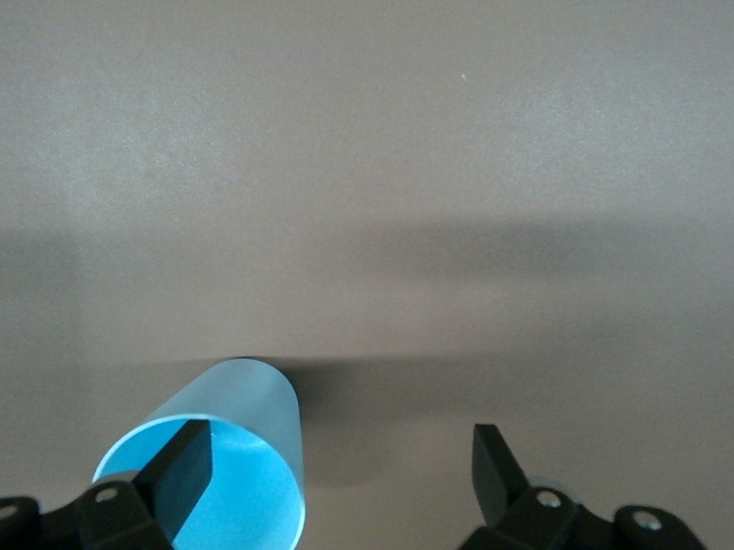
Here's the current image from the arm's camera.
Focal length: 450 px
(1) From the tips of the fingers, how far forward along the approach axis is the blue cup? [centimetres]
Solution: 3.5
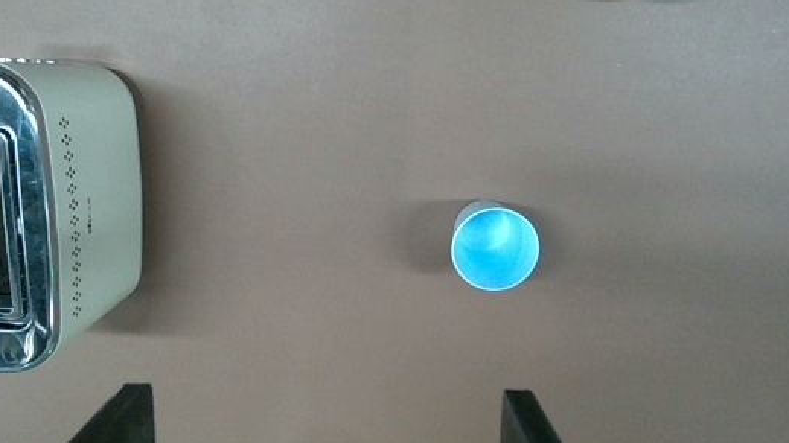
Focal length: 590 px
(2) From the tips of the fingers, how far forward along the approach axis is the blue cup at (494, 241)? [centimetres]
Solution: 42.2
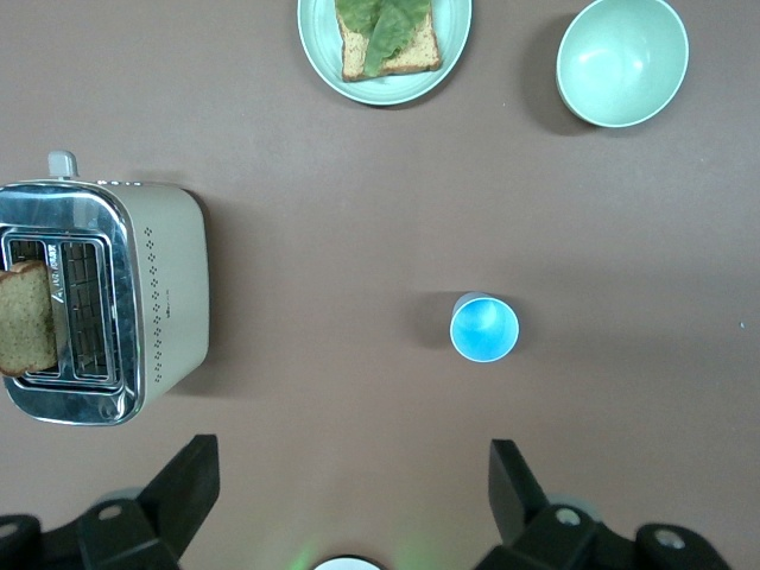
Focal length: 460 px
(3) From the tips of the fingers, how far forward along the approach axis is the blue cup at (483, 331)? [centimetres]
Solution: 41.9
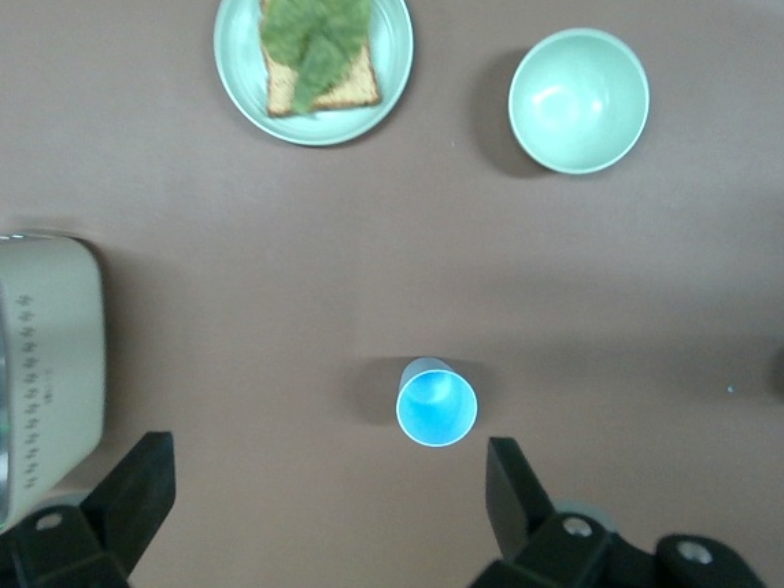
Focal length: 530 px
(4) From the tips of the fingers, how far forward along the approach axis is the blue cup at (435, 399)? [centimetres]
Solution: 39.9
